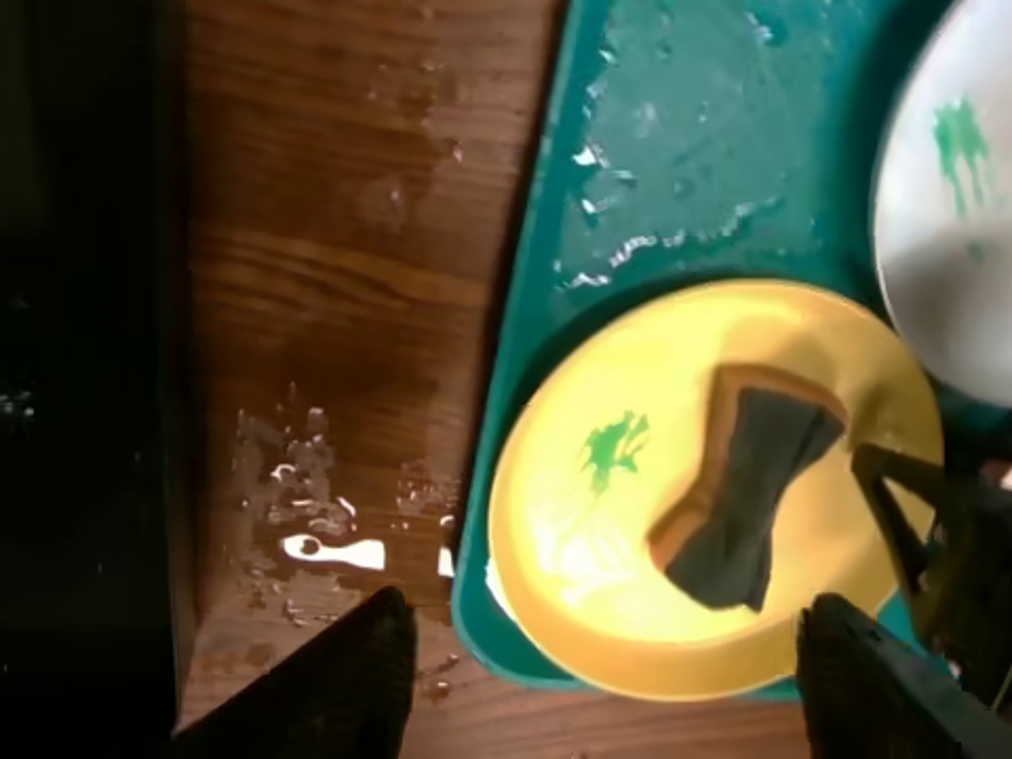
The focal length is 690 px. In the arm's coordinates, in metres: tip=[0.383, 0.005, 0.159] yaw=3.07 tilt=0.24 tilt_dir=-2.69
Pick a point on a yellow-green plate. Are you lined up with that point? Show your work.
Yellow-green plate: at (612, 448)
Going straight down, the gripper lands at: (512, 328)
Offset right in the picture ≈ 0.038 m
Offset up in the picture ≈ -0.050 m
Picture right, in the arm's axes = (cos(yaw), sin(yaw)) = (cos(3.07), sin(3.07)) = (-0.997, 0.072)
Picture up, in the arm's axes = (-sin(yaw), cos(yaw)) = (-0.072, -0.997)
Move = offset right · picture right + offset up · picture up = 0.038 · (-0.997, 0.072) + (-0.050) · (-0.072, -0.997) = (-0.034, 0.053) m
New position = tip + move = (0.383, 0.005) + (-0.034, 0.053) = (0.349, 0.058) m
Distance to move = √((-0.034)² + 0.053²) = 0.063 m
Lined up (within 0.02 m)? 0.063 ≥ 0.02, so no
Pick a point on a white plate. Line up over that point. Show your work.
White plate: at (962, 144)
Going straight down, the gripper lands at: (512, 328)
Offset right in the picture ≈ 0.165 m
Offset up in the picture ≈ 0.065 m
Picture right, in the arm's axes = (cos(yaw), sin(yaw)) = (cos(3.07), sin(3.07)) = (-0.997, 0.072)
Picture up, in the arm's axes = (-sin(yaw), cos(yaw)) = (-0.072, -0.997)
Move = offset right · picture right + offset up · picture up = 0.165 · (-0.997, 0.072) + 0.065 · (-0.072, -0.997) = (-0.169, -0.053) m
New position = tip + move = (0.383, 0.005) + (-0.169, -0.053) = (0.214, -0.048) m
Distance to move = √((-0.169)² + (-0.053)²) = 0.177 m
Lined up before moving (within 0.02 m)? 0.177 ≥ 0.02, so no
